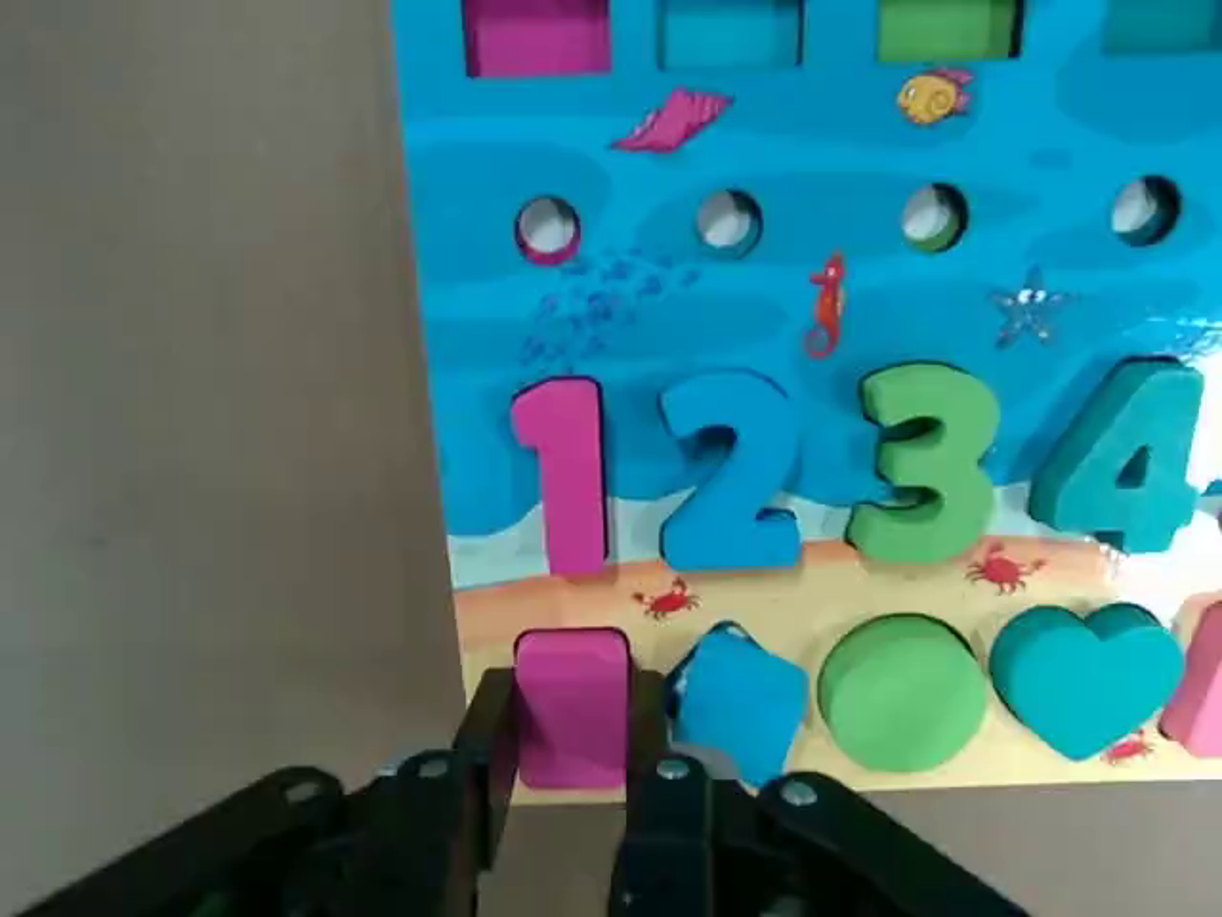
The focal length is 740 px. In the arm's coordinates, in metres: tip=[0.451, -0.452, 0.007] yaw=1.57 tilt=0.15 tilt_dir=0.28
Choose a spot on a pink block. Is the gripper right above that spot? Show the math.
Pink block: at (569, 673)
Where the gripper would land: (575, 709)
Error right in the image ≈ 0.000 m
Error up in the image ≈ 0.017 m
Image right, in the arm's axes = (cos(yaw), sin(yaw)) = (cos(1.57), sin(1.57)) = (0.001, 1.000)
Image up, in the arm's axes = (-sin(yaw), cos(yaw)) = (-1.000, 0.001)
Move = error right × image right + error up × image up = 0.000 × (0.001, 1.000) + 0.017 × (-1.000, 0.001) = (-0.017, 0.000) m
Goal = tip + move = (0.451, -0.452) + (-0.017, 0.000) = (0.434, -0.452) m
Length of the move = √((-0.017)² + 0.000²) = 0.017 m
Lined up (within 0.02 m)? 0.017 < 0.02, so yes
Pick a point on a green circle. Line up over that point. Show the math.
Green circle: at (902, 682)
Where the gripper would land: (575, 709)
Error right in the image ≈ 0.061 m
Error up in the image ≈ 0.016 m
Image right, in the arm's axes = (cos(yaw), sin(yaw)) = (cos(1.57), sin(1.57)) = (0.001, 1.000)
Image up, in the arm's axes = (-sin(yaw), cos(yaw)) = (-1.000, 0.001)
Move = error right × image right + error up × image up = 0.061 × (0.001, 1.000) + 0.016 × (-1.000, 0.001) = (-0.016, 0.061) m
Goal = tip + move = (0.451, -0.452) + (-0.016, 0.061) = (0.435, -0.391) m
Length of the move = √((-0.016)² + 0.061²) = 0.063 m
Already lined up (within 0.02 m)? 0.063 ≥ 0.02, so no
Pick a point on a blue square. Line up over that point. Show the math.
Blue square: at (745, 702)
Where the gripper would land: (575, 709)
Error right in the image ≈ 0.032 m
Error up in the image ≈ 0.012 m
Image right, in the arm's axes = (cos(yaw), sin(yaw)) = (cos(1.57), sin(1.57)) = (0.001, 1.000)
Image up, in the arm's axes = (-sin(yaw), cos(yaw)) = (-1.000, 0.001)
Move = error right × image right + error up × image up = 0.032 × (0.001, 1.000) + 0.012 × (-1.000, 0.001) = (-0.012, 0.032) m
Goal = tip + move = (0.451, -0.452) + (-0.012, 0.032) = (0.439, -0.420) m
Length of the move = √((-0.012)² + 0.032²) = 0.034 m
Already lined up (within 0.02 m)? 0.034 ≥ 0.02, so no
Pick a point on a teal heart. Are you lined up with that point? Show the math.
Teal heart: at (1083, 682)
Where the gripper would land: (575, 709)
Error right in the image ≈ 0.096 m
Error up in the image ≈ 0.014 m
Image right, in the arm's axes = (cos(yaw), sin(yaw)) = (cos(1.57), sin(1.57)) = (0.001, 1.000)
Image up, in the arm's axes = (-sin(yaw), cos(yaw)) = (-1.000, 0.001)
Move = error right × image right + error up × image up = 0.096 × (0.001, 1.000) + 0.014 × (-1.000, 0.001) = (-0.014, 0.096) m
Goal = tip + move = (0.451, -0.452) + (-0.014, 0.096) = (0.437, -0.356) m
Length of the move = √((-0.014)² + 0.096²) = 0.097 m
Lined up (within 0.02 m)? 0.097 ≥ 0.02, so no
